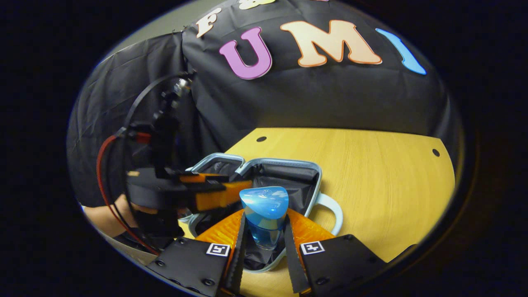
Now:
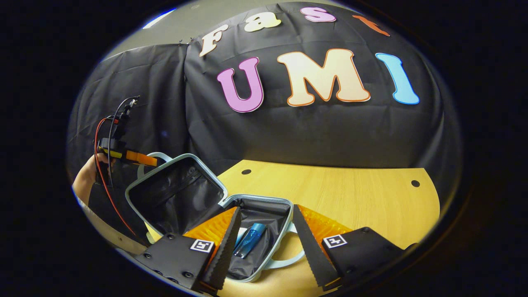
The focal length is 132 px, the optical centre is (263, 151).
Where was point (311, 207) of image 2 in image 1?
[337, 171]
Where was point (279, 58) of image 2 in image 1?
[283, 27]
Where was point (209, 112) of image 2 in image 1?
[216, 85]
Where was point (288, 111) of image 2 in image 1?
[300, 73]
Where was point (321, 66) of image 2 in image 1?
[327, 32]
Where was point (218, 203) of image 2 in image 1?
[236, 170]
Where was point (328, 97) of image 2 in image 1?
[341, 58]
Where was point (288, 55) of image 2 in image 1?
[291, 24]
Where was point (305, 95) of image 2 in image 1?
[316, 56]
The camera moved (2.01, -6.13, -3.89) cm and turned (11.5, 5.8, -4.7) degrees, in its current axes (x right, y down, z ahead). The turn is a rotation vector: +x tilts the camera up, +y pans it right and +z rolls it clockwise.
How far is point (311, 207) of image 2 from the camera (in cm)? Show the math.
In image 1: (337, 171)
Lens distortion: too large to triangulate
Estimated depth ~ 38.4 cm
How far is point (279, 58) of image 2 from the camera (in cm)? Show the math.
In image 1: (283, 27)
Lens distortion: too large to triangulate
Estimated depth ~ 48.7 cm
